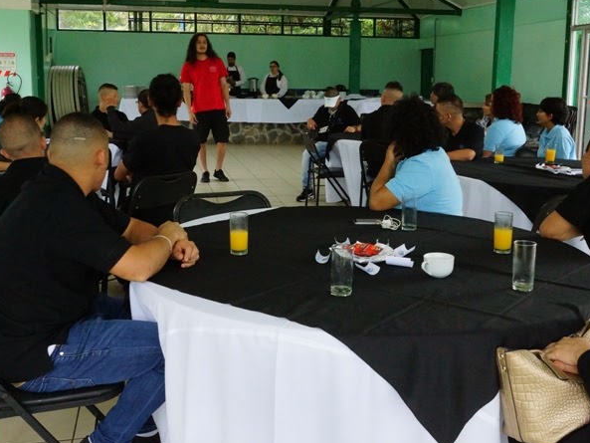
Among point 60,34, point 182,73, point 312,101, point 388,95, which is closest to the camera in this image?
point 388,95

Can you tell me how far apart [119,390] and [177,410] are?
308 millimetres

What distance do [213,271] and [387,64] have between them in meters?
15.4

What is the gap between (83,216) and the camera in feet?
6.38

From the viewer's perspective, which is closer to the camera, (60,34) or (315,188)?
(315,188)

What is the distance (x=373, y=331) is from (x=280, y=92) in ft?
38.0

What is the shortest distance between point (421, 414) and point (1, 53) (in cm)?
1181

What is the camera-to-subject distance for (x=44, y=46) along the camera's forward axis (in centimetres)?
1334

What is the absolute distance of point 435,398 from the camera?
5.43 feet

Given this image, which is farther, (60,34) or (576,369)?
(60,34)

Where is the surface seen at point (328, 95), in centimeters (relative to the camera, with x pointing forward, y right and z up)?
(1045, 54, 203)

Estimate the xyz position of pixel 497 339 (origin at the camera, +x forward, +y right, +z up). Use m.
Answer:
(1.67, 0.51, -0.29)

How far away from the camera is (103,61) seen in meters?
15.4

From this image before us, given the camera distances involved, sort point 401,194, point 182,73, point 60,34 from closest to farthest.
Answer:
point 401,194
point 182,73
point 60,34

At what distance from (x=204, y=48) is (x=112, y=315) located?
556cm

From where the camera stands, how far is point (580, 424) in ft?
5.17

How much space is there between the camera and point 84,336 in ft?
6.80

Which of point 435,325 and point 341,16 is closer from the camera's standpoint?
point 435,325

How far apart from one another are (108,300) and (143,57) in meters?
13.8

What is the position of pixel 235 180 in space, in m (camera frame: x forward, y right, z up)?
(8.44, -0.77, 0.53)

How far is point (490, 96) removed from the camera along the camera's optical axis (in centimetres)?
614

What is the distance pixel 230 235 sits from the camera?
7.99ft

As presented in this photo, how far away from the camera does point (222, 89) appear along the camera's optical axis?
8.01 m
